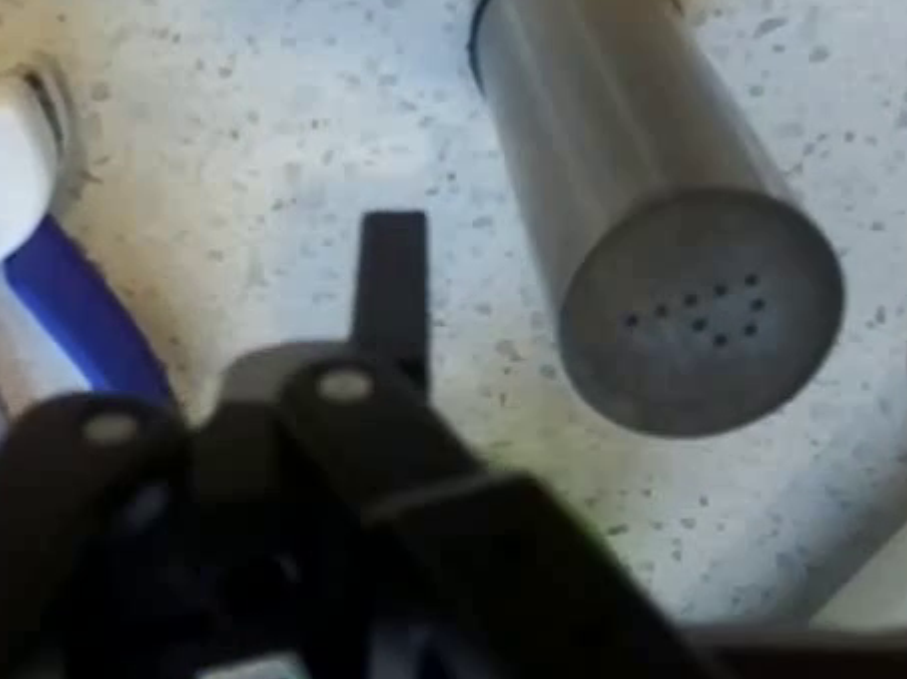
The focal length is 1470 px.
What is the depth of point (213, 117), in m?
0.232
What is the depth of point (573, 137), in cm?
17.4
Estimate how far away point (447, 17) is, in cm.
22.7
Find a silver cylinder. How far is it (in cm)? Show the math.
Position in the image: (681, 251)
Opposite edges: (525, 221), (761, 150)
Apparent size = √((761 − 525)² + (221 − 150)²) = 246 px
Real size ≈ 2.8 cm
Depth = focal length × real size ÷ apparent size = 1470 × 2.8 ÷ 246 = 16.7 cm
